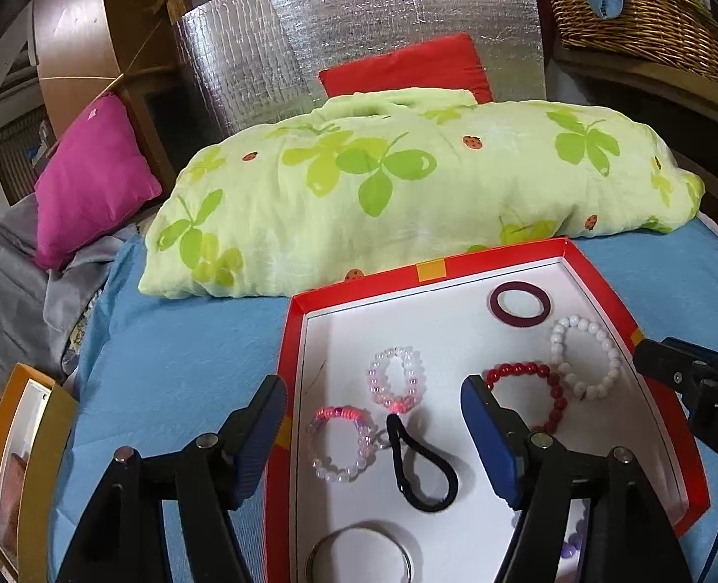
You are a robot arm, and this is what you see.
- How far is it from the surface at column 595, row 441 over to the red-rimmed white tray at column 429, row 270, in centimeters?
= 19.2
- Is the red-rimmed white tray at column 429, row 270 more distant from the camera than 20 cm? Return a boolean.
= True
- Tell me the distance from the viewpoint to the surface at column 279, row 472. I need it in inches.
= 6.5
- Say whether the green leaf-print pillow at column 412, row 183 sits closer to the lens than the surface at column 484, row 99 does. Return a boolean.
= True
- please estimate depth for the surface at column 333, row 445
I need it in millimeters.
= 186
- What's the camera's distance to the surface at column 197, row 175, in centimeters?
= 35.1
